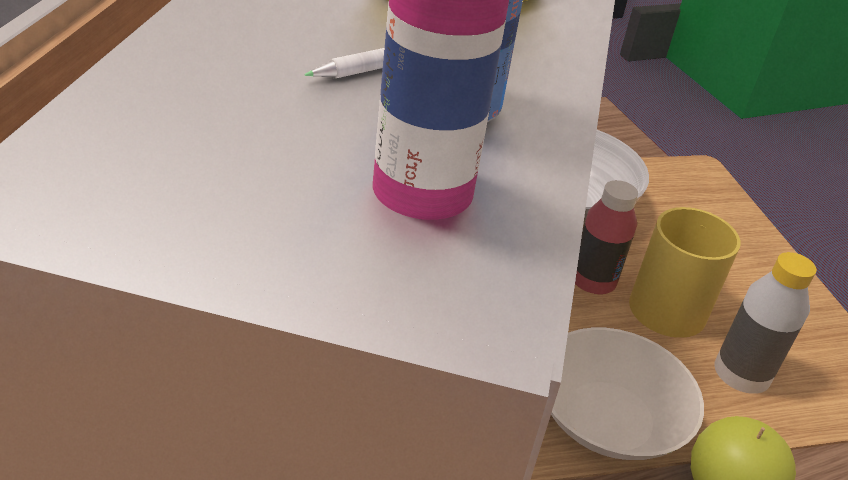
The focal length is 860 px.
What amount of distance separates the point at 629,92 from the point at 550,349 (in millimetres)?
2975

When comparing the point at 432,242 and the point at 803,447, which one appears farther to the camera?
the point at 803,447

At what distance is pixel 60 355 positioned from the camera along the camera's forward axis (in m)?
0.33

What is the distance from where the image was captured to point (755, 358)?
71.4 cm

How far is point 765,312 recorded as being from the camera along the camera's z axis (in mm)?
688

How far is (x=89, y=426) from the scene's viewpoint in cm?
35.0

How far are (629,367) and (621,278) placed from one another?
136mm

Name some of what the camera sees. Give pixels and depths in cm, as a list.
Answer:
- bottle [607, 238]: 77.6 cm

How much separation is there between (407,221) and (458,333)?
6.4 cm

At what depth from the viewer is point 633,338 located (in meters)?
0.72

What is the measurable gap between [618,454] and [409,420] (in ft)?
1.21

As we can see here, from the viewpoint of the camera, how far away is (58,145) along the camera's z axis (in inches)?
14.12

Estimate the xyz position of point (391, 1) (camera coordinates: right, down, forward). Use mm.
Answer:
(-12, -85, 305)

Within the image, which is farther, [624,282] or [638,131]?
[638,131]

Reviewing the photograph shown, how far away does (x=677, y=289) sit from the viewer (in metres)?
0.75

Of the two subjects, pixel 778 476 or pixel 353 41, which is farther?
pixel 778 476

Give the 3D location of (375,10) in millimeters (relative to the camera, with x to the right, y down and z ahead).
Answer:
(-28, -132, 495)

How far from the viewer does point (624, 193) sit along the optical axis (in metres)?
0.77
